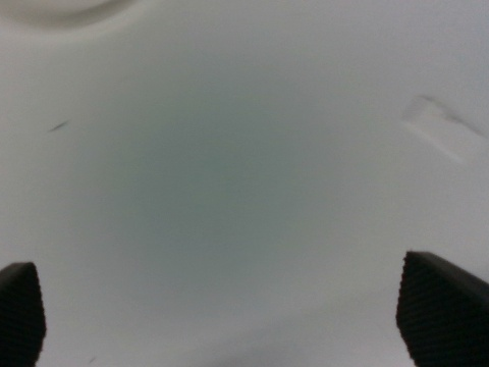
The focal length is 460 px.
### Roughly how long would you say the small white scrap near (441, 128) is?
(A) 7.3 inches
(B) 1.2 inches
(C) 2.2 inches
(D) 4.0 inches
C

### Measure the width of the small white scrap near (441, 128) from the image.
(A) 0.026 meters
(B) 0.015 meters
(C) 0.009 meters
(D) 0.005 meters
A

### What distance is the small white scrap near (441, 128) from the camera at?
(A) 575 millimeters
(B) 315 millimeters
B

